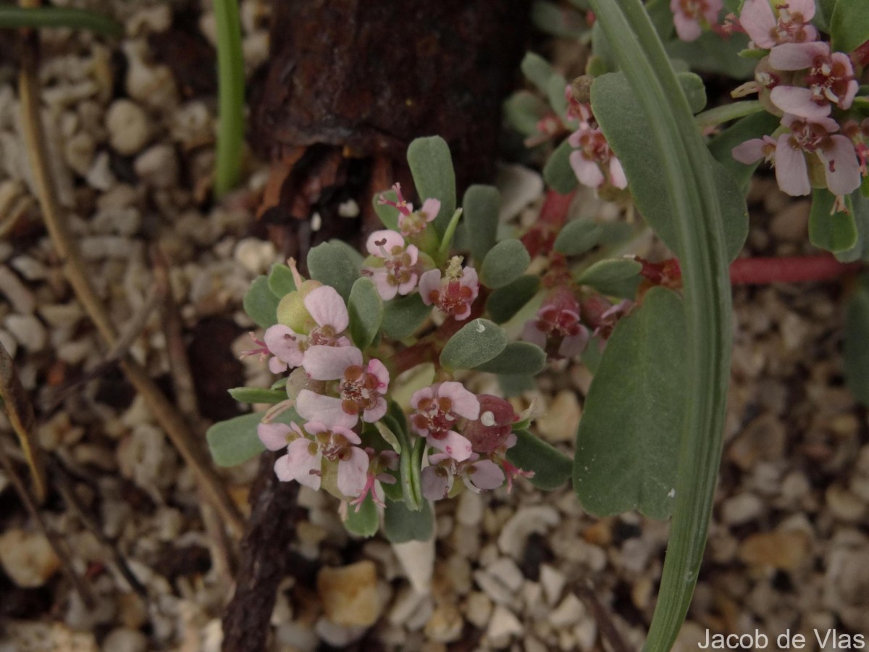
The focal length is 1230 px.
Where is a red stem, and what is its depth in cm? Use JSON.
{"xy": [789, 269], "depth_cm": 6.0}
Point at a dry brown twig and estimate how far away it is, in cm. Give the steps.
Pixel: (92, 300)
Edge pixels: (22, 0), (235, 535)
Size in the image = √((235 − 22)² + (535 − 0)²) = 576 px
Actual size ≈ 2.8 cm
Depth = focal length × actual size ÷ size in the image = 1230 × 2.8 ÷ 576 = 6.0 cm
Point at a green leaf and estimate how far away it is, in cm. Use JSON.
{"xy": [634, 413], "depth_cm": 4.8}
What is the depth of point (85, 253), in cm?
6.1
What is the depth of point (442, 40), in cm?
5.7
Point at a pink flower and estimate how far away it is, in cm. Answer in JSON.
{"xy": [802, 147], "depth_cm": 4.5}
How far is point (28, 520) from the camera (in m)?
0.057
